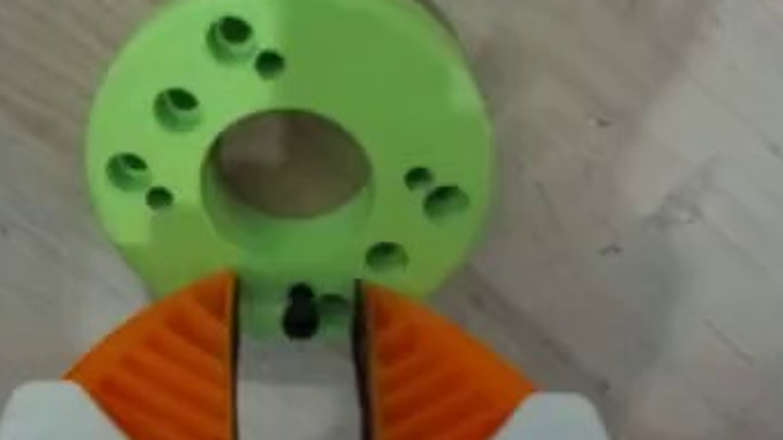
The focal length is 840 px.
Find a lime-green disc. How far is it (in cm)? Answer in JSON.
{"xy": [286, 33], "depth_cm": 16.2}
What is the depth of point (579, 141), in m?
0.190
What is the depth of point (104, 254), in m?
0.218
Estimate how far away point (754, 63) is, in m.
0.178
